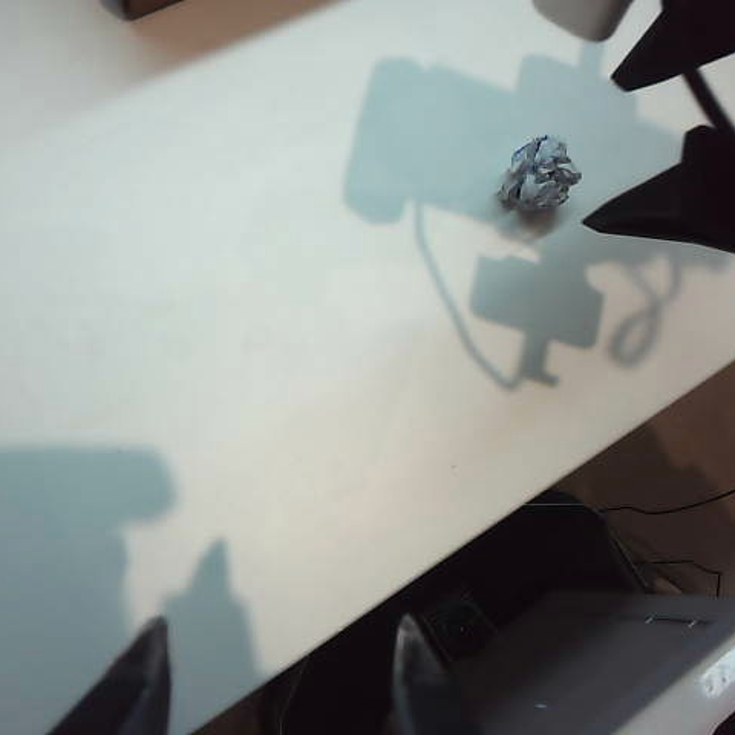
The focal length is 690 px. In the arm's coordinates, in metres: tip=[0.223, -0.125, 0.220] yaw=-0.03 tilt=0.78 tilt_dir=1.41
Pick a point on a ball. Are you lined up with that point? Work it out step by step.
Ball: at (541, 172)
Where the gripper would land if it went straight down: (260, 583)
Offset right in the image ≈ 0.120 m
Offset up in the image ≈ 0.189 m
Image right, in the arm's axes = (cos(yaw), sin(yaw)) = (cos(-0.03), sin(-0.03)) = (1.000, -0.030)
Image up, in the arm's axes = (-sin(yaw), cos(yaw)) = (0.030, 1.000)
Move = offset right · image right + offset up · image up = 0.120 · (1.000, -0.030) + 0.189 · (0.030, 1.000) = (0.126, 0.185) m
New position = tip + move = (0.223, -0.125) + (0.126, 0.185) = (0.349, 0.060) m
Length of the move = √(0.126² + 0.185²) = 0.224 m
Lined up (within 0.02 m)? 0.224 ≥ 0.02, so no
